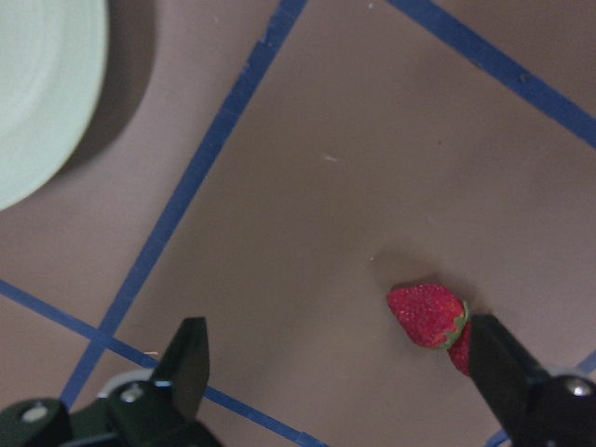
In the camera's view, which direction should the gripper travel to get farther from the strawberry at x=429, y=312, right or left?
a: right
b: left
b: left
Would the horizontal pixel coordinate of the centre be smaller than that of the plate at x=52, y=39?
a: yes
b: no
b: no
